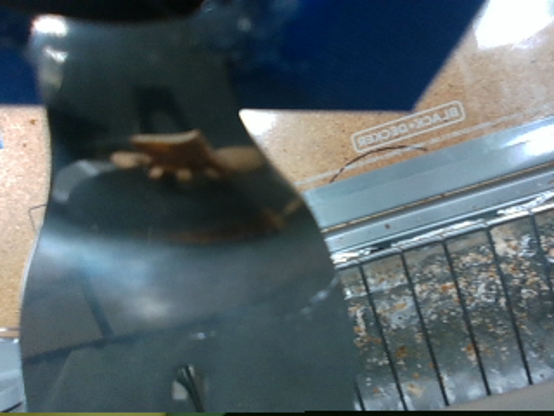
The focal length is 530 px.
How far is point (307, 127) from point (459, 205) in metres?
0.123

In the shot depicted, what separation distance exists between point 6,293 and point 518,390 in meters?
0.370

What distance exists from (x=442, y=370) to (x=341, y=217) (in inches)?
4.06

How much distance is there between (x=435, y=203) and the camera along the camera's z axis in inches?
10.78

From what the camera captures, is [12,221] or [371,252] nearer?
[371,252]

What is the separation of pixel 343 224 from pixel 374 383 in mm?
95

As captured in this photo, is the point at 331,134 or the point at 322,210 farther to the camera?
the point at 331,134

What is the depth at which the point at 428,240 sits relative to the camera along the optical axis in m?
0.269

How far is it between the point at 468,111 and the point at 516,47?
0.048 m

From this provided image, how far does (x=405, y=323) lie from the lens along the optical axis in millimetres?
295

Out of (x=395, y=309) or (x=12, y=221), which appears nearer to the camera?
(x=395, y=309)

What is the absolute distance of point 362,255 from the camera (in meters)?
0.271

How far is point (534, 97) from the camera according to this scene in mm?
337

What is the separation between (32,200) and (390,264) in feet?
0.851

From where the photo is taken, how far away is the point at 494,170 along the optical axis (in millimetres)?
276

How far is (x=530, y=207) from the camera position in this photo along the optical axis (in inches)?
10.30

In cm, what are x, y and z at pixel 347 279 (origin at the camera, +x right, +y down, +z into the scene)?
(3.4, 4.1, 29.1)

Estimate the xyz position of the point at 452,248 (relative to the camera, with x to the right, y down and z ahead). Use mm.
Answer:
(89, 23, 283)

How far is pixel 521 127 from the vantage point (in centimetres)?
27.9

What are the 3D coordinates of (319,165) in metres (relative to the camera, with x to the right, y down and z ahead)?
(0.023, -0.027, 0.355)

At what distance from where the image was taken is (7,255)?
390 millimetres
